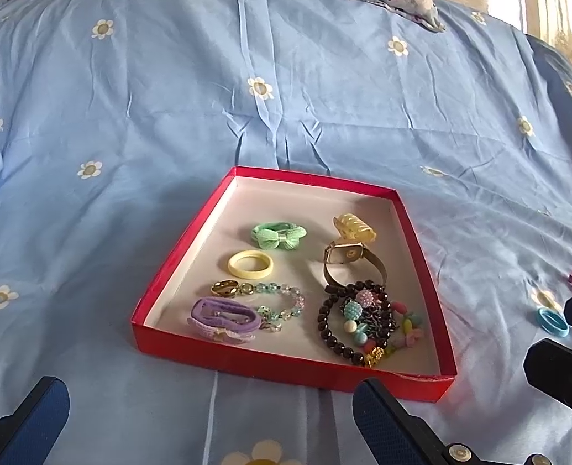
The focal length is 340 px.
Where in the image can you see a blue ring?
[552, 322]

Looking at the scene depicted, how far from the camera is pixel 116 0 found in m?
0.494

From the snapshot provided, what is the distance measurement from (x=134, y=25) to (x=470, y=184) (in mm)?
638

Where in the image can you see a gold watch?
(347, 256)

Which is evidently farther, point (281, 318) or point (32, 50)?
point (32, 50)

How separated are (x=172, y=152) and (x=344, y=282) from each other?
384 mm

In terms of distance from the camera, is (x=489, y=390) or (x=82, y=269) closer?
(x=489, y=390)

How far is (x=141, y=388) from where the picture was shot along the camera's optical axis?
0.184 metres

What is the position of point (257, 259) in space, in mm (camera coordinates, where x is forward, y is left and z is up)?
(304, 26, -24)

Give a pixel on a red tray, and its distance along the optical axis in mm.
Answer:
(172, 338), 189 mm

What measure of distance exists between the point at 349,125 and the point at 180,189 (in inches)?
12.70

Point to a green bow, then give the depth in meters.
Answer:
[277, 235], 0.311 meters

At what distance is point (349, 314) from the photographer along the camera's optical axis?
9.43 inches

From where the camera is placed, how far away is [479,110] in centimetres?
61.1

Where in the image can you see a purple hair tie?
(222, 318)

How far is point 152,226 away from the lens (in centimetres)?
36.8

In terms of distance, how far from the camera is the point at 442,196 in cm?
43.3

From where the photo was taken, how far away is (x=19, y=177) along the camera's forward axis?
1.643 feet

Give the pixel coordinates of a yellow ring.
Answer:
(250, 264)

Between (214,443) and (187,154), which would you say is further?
(187,154)

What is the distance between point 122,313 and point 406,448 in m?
0.234

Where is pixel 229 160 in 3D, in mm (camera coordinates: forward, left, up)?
(535, 88, 116)

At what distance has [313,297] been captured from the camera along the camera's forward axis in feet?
0.877
